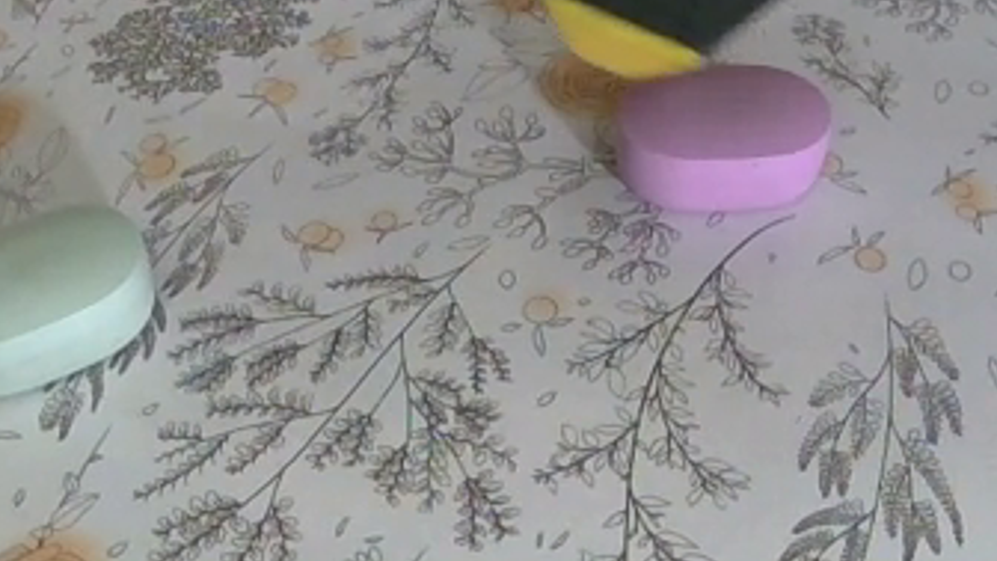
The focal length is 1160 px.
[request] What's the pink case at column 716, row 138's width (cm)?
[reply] 5.6 cm
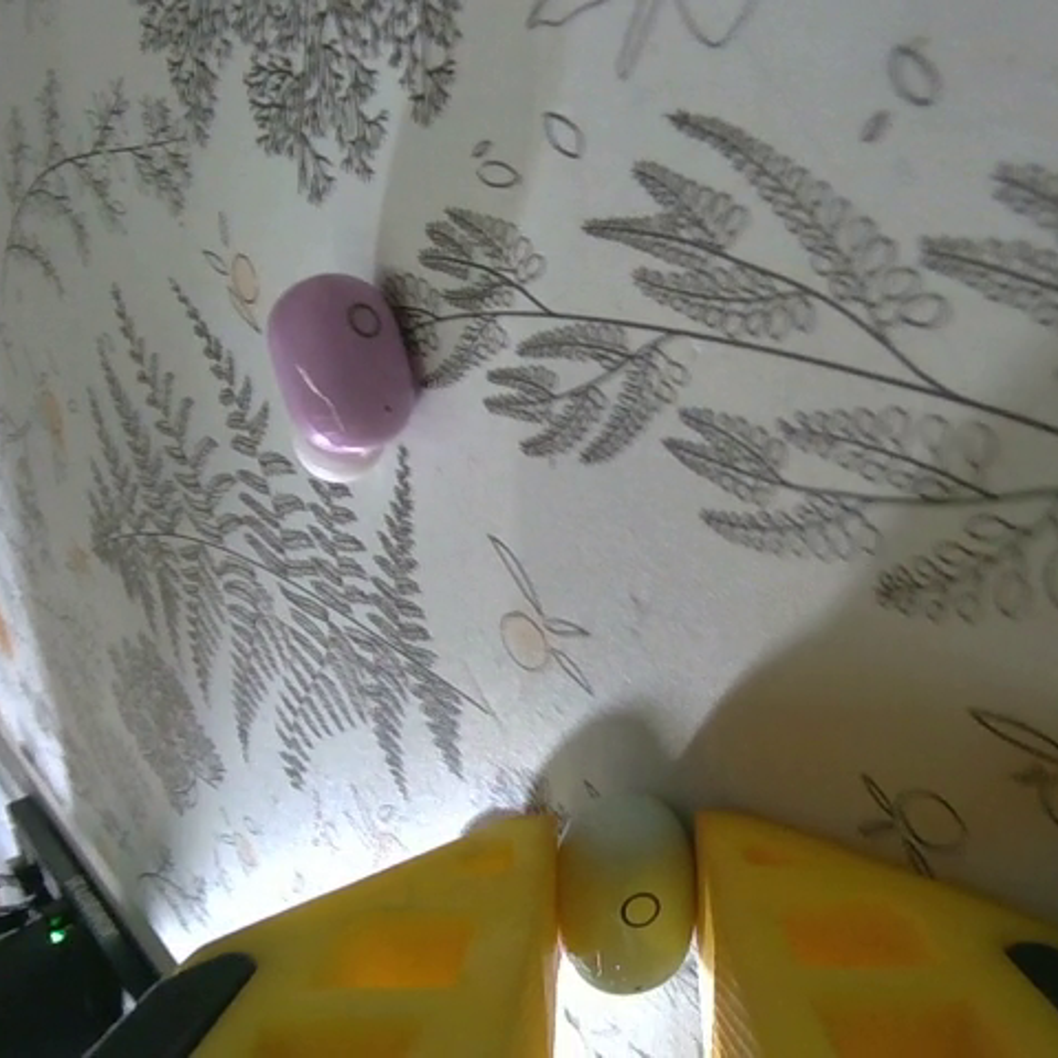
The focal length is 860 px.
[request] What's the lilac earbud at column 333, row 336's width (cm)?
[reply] 1.5 cm
